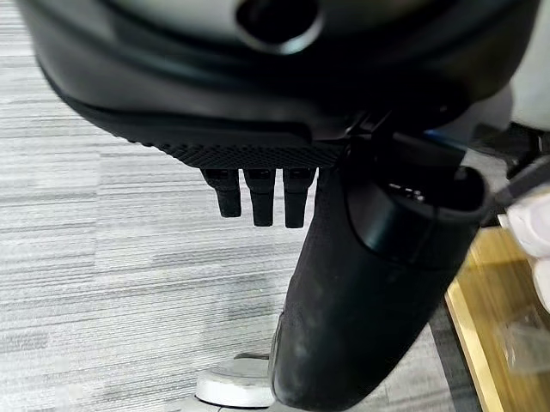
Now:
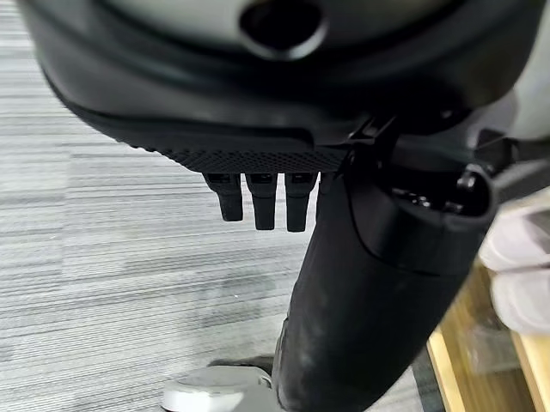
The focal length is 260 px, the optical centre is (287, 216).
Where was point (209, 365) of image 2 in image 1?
[236, 357]
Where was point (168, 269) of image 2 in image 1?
[196, 263]
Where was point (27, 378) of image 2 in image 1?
[61, 365]
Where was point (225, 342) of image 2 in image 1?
[251, 334]
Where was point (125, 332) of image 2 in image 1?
[155, 323]
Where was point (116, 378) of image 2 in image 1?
[145, 368]
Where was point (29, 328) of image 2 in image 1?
[63, 317]
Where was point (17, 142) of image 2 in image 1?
[53, 141]
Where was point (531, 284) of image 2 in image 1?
out of view
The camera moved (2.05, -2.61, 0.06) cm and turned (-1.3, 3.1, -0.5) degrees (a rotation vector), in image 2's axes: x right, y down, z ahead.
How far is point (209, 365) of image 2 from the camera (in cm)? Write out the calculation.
In image 1: (236, 357)
Lens distortion: small
With the camera's turn undone = (236, 357) rotated by (1.3, -3.1, 0.5) degrees = (221, 351)
Disparity in y = 351 - 365 = -14 px
Pixels from centre = 351 - 216 = 135 px
Depth = (focal length * move down - pixels from centre * move ahead) / disparity = (260 * (-2.61) - 135 * 0.06) / (-14) = (-678.6 - 8.1) / (-14) = -686.7 / (-14) = 49.1 cm
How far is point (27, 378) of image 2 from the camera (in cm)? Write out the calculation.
In image 1: (61, 365)
Lens distortion: too large to triangulate
Estimated depth ≈ 42.3 cm
